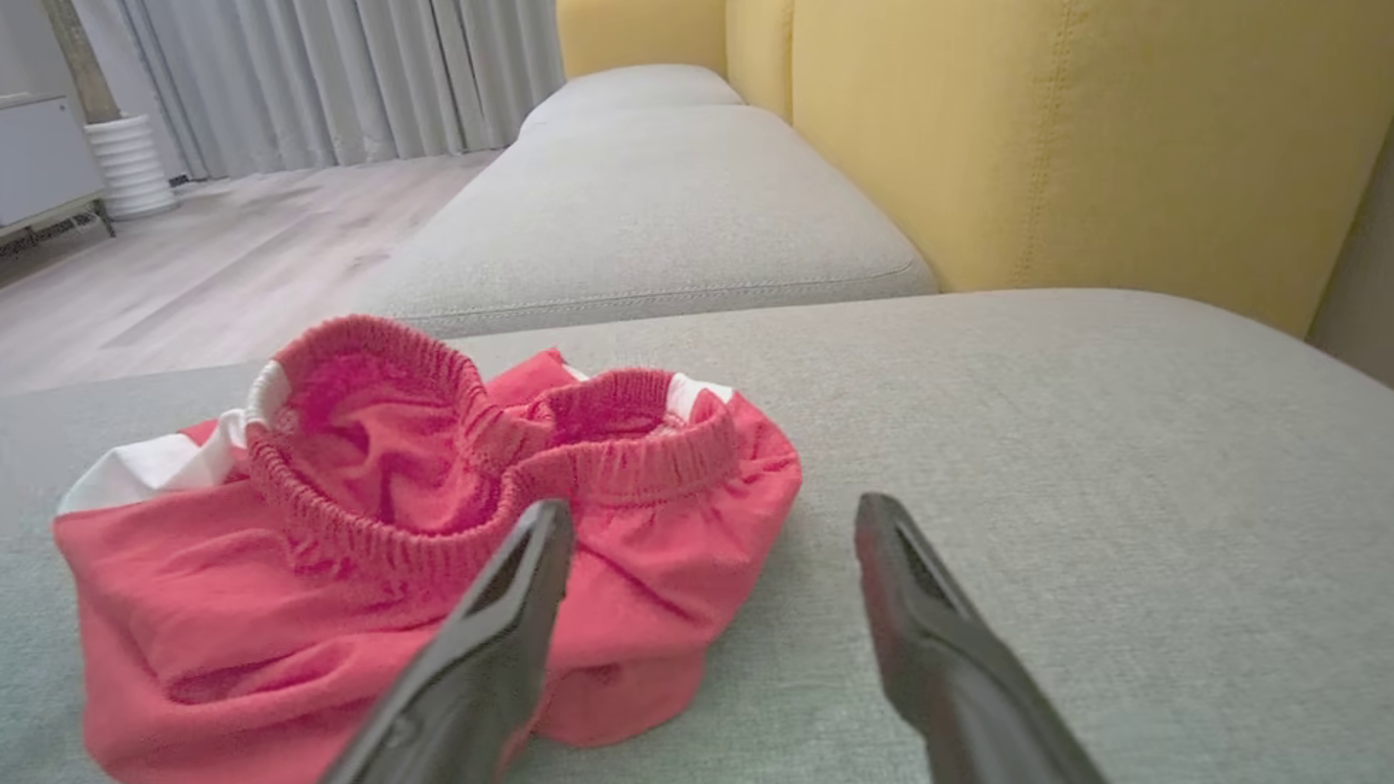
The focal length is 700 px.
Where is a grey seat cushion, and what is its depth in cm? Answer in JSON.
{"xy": [1292, 590], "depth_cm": 21.6}
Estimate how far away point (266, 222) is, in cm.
248.2
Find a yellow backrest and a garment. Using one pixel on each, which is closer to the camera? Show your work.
Yellow backrest: at (1096, 68), depth ~ 49.2 cm
Garment: at (250, 658), depth ~ 16.3 cm
Depths: 16.3 < 49.2
Closer: garment
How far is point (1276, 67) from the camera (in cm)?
48.2
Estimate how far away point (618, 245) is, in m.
0.648
